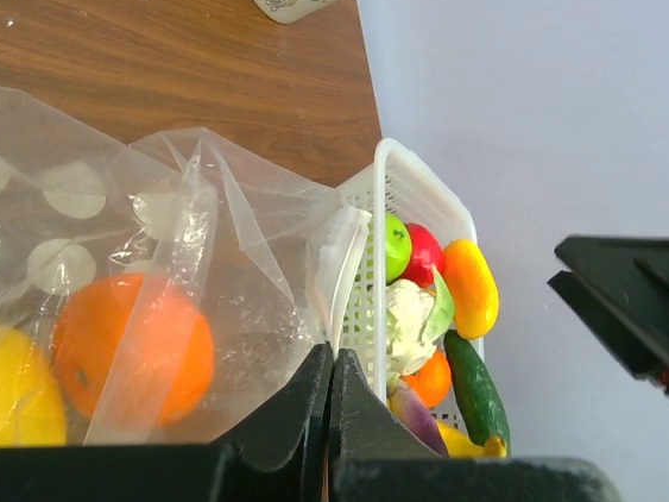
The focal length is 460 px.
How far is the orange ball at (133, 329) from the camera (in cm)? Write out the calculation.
Physical span ≈ 7.3 cm
Edge pixels: (133, 274), (133, 425)
Apparent span = 425 - 274 = 151 px
Distance = focal length · physical span / apparent span = 460 · 7.3 / 151 = 22.2 cm
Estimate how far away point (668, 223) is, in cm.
54.3
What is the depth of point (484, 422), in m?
0.506
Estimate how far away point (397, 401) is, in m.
0.467
